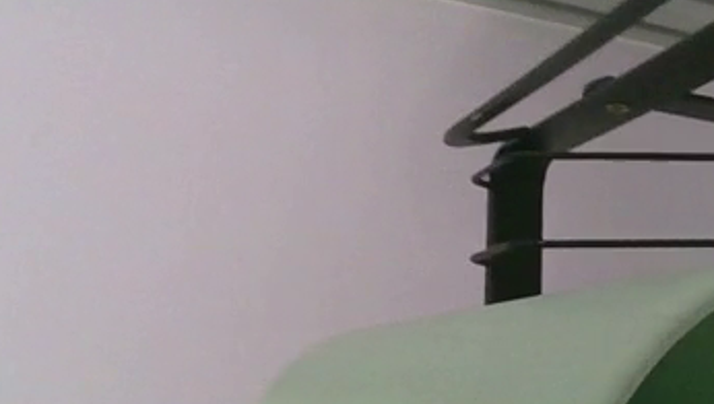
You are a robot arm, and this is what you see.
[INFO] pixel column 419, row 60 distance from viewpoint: 34.6 cm
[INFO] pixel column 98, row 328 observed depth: 29.4 cm
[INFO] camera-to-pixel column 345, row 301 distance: 32.1 cm
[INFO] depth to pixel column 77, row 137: 30.4 cm
